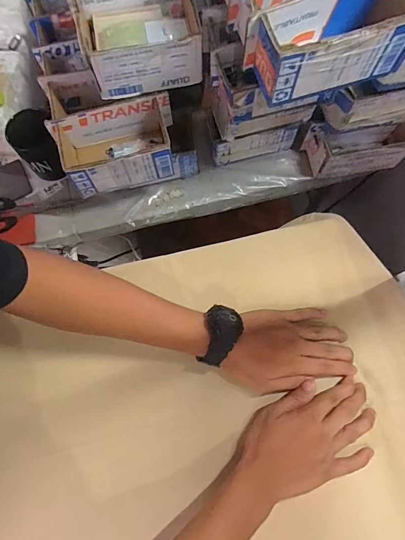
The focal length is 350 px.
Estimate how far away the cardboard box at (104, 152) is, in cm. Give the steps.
Edge pixels: (54, 142), (171, 115)
Physical span ≈ 18.6 cm
Span in pixels = √((171 - 54)² + (142 - 115)²) = 120 px
Depth = focal length × physical span / span in pixels = 350 × 18.6 / 120 = 54.3 cm
